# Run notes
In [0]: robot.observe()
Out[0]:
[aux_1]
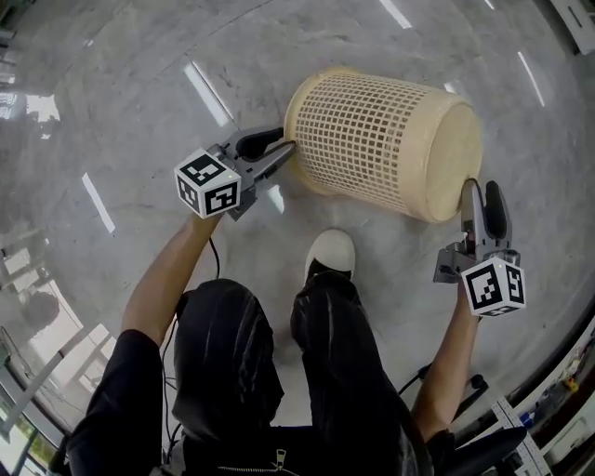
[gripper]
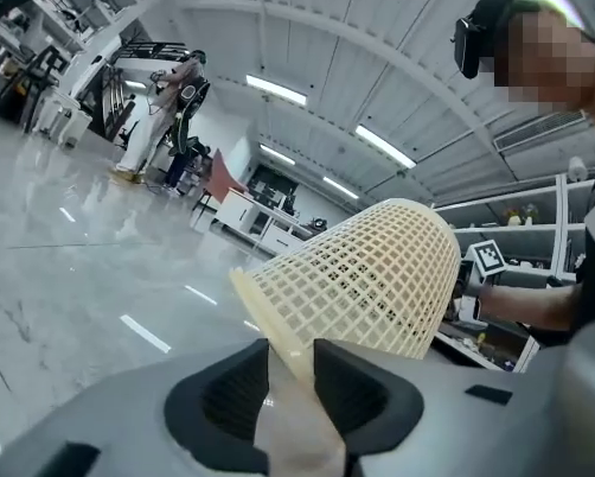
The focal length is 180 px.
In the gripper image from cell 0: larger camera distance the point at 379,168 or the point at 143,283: the point at 379,168
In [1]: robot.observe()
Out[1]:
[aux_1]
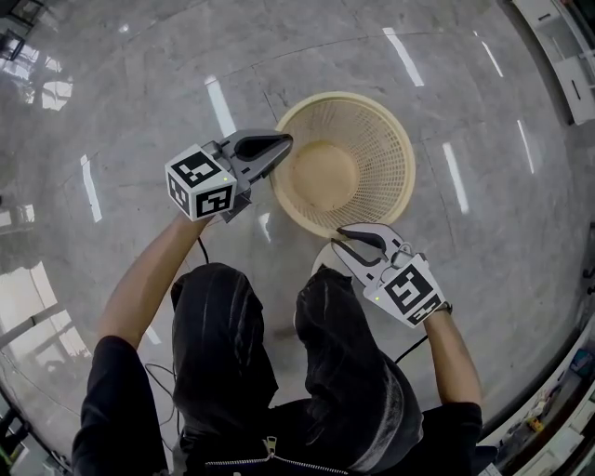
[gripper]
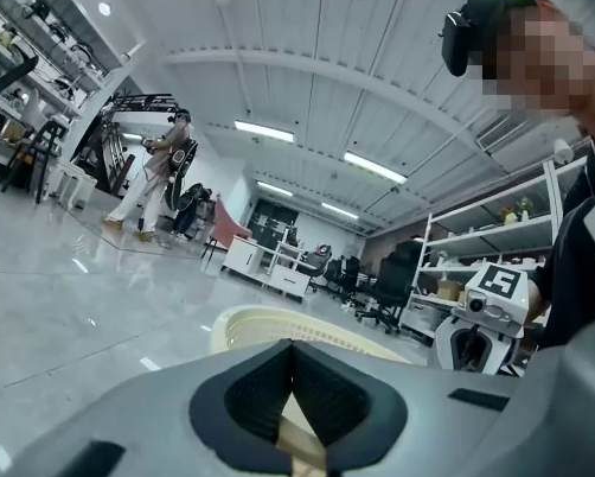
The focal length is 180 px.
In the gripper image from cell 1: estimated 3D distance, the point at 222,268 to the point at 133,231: 124 centimetres
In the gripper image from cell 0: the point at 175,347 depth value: 19 centimetres
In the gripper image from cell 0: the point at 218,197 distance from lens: 228 centimetres
